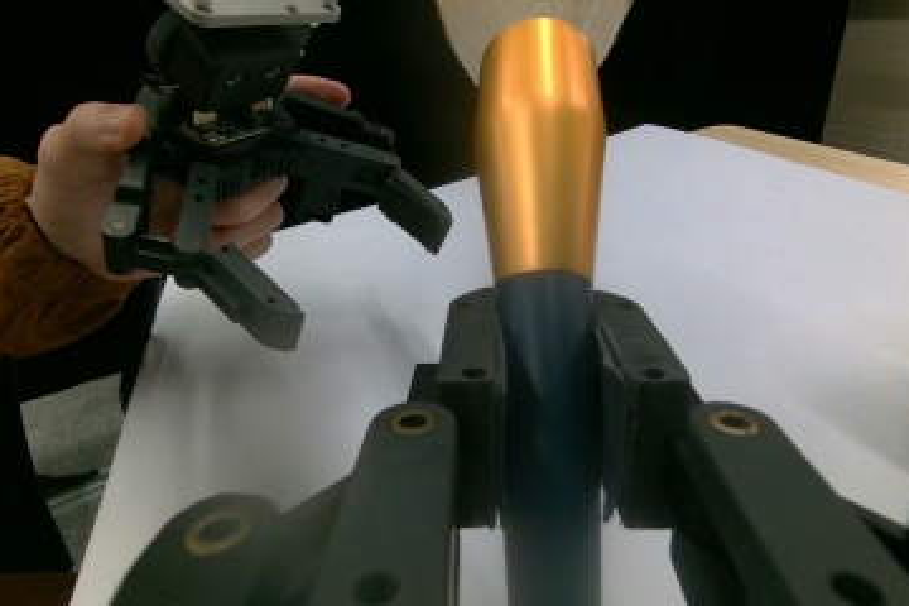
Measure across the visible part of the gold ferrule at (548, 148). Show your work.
Actual size ≈ 2.1 cm
Opposite edges: (475, 148), (604, 148)
Apparent size = 604 − 475 = 129 px
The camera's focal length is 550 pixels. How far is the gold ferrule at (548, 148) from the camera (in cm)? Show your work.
Distance from the camera = focal length × actual size / apparent size = 550 × 2.1 / 129 = 9.0 cm
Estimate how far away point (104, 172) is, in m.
0.224
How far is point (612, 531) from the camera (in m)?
0.193
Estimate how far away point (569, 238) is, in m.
0.083
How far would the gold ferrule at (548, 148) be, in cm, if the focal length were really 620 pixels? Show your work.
Distance from the camera = focal length × actual size / apparent size = 620 × 2.1 / 129 = 10.1 cm
